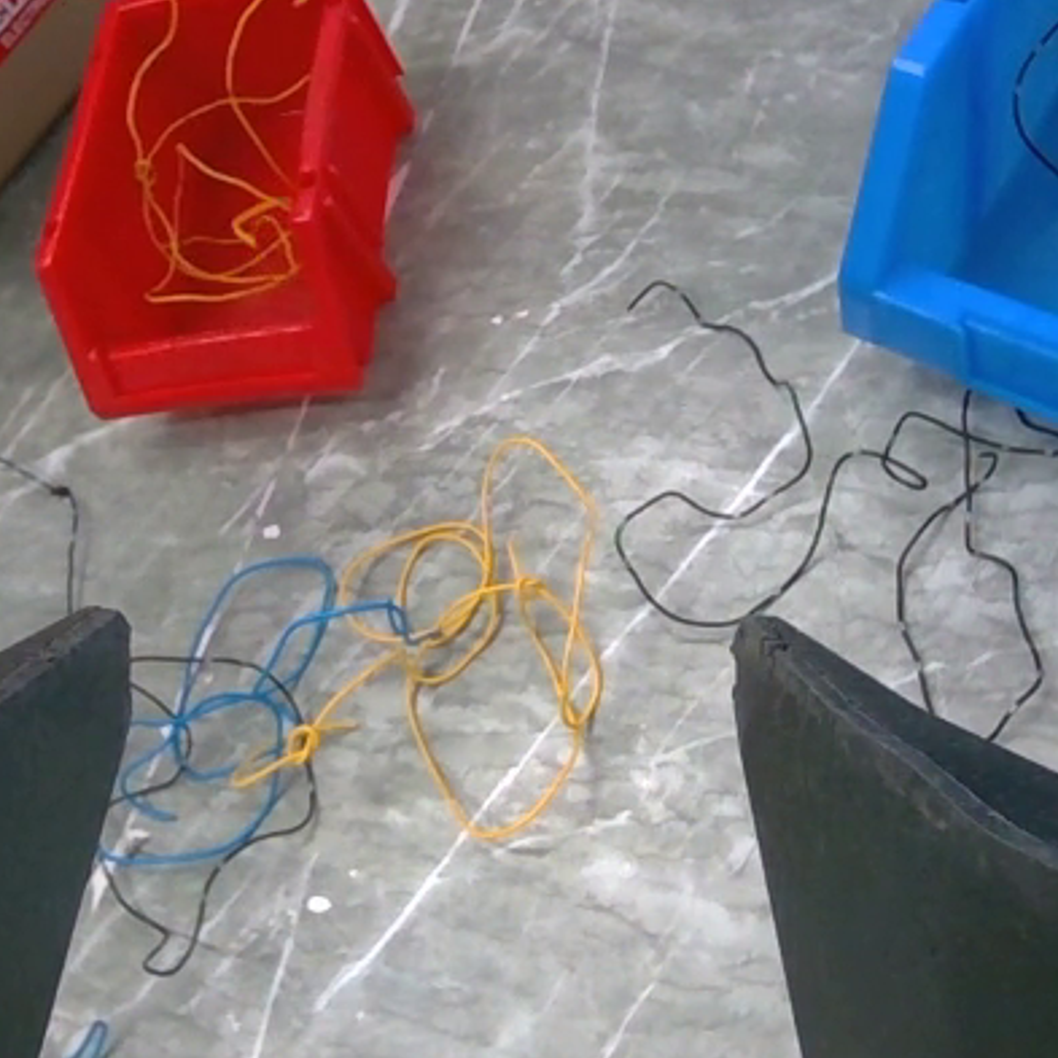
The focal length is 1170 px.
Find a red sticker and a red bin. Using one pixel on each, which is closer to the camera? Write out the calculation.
Red sticker: at (1, 25), depth ≈ 54.7 cm
Red bin: at (302, 235), depth ≈ 41.6 cm
Depths: 41.6 < 54.7
Answer: red bin
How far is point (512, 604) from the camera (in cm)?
41.3
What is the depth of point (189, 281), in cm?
52.1
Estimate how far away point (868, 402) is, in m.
0.399
